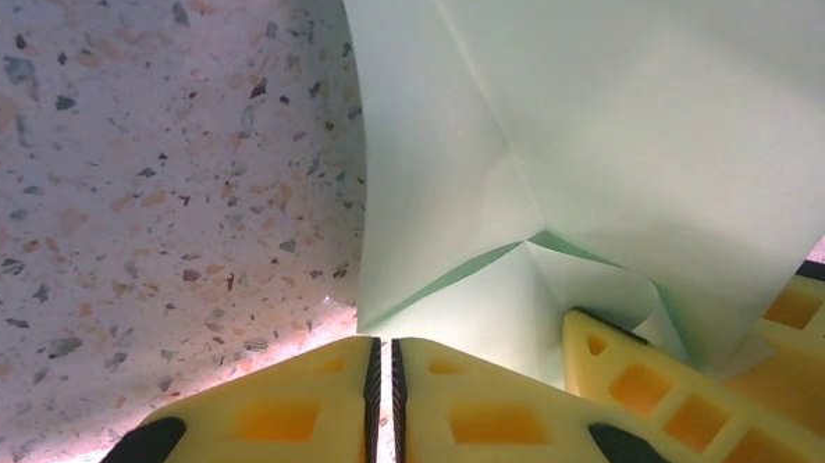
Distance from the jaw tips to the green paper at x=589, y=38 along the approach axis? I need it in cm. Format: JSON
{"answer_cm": 3.0}

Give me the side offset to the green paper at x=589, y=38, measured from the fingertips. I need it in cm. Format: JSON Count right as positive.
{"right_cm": 3.6}

